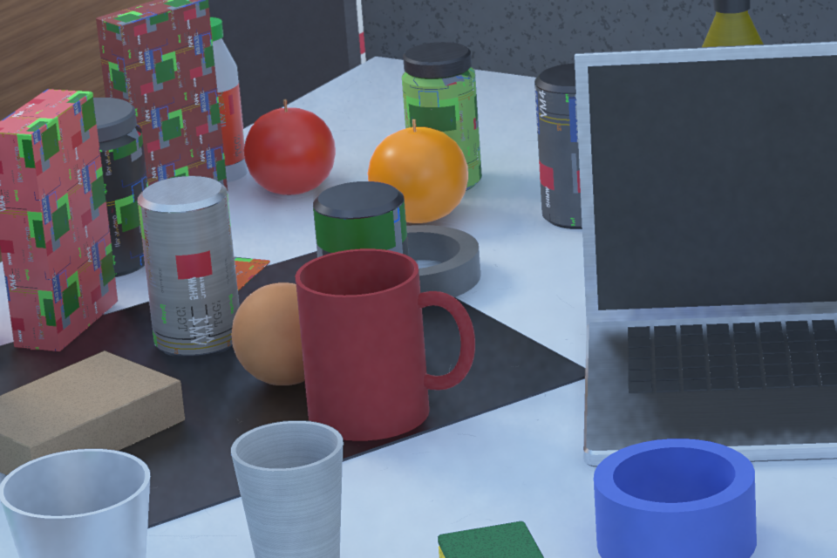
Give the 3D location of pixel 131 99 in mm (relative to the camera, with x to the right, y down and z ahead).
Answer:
(-236, -147, 2268)

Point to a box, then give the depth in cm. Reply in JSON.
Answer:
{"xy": [54, 221], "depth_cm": 204.2}

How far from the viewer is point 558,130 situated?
7.197 ft

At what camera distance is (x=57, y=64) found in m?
2.61

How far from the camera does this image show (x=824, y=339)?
196.5 cm

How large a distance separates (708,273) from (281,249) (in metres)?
0.39

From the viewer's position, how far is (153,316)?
2043mm

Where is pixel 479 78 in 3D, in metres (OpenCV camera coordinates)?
(0.058, -0.189, 2.596)

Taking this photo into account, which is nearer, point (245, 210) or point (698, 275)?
point (698, 275)

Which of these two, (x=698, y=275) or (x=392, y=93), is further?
(x=392, y=93)

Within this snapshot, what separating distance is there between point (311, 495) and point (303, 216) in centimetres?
66.7

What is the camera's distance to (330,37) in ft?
14.26

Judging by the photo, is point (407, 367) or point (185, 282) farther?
point (185, 282)

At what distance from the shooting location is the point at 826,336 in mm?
1970

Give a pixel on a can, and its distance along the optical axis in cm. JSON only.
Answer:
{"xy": [189, 265], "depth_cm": 200.6}

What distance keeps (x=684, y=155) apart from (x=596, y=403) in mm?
213

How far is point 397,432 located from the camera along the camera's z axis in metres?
1.89

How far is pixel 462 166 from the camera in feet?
7.36

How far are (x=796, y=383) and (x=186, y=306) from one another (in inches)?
17.70
